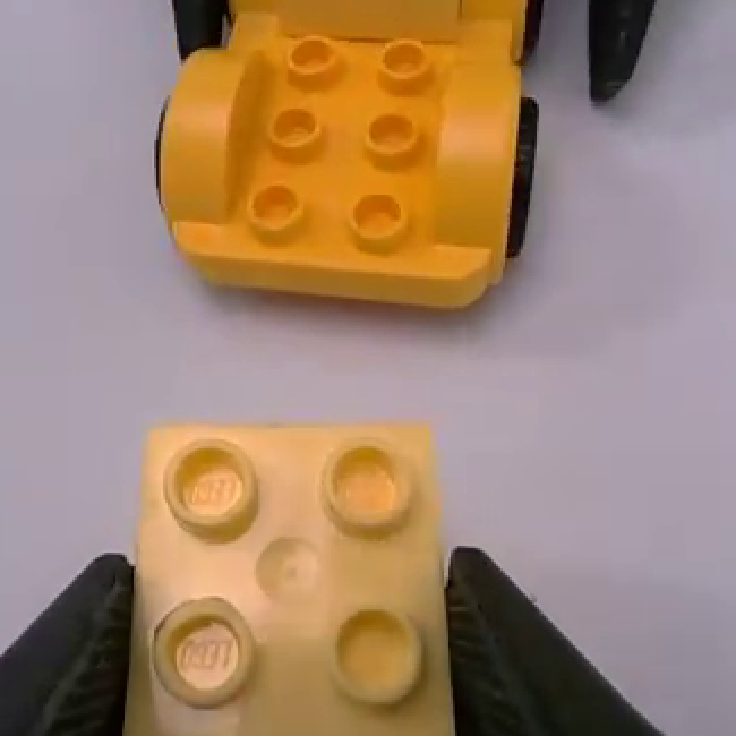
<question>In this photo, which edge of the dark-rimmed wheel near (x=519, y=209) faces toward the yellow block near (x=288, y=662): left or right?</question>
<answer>Left.</answer>
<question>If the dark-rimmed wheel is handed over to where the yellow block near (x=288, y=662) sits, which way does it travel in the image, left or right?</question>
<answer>Left.</answer>
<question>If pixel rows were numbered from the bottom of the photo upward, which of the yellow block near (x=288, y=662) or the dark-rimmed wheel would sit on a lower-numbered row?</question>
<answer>The yellow block.</answer>
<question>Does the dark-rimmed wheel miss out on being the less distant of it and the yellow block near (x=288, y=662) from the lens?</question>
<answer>Yes.</answer>
